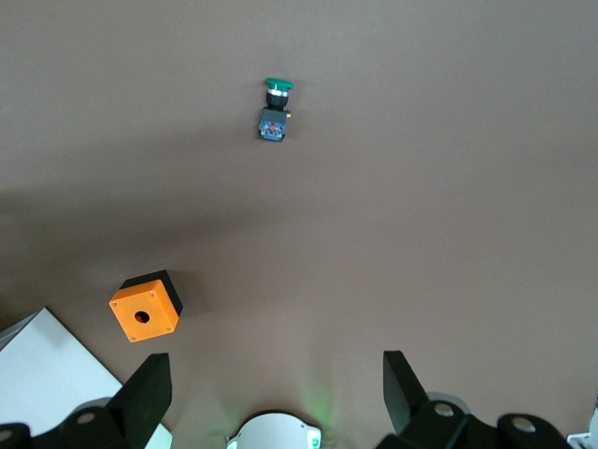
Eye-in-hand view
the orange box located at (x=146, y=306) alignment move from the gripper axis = Left 8.5 inches, then down 4.0 inches.
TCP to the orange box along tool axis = 14.3 inches.
